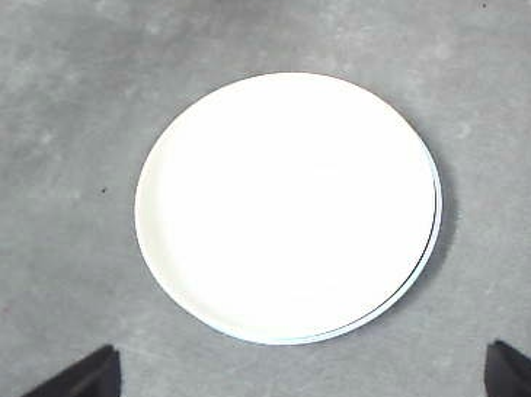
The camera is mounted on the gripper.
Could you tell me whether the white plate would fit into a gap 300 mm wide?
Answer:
Yes.
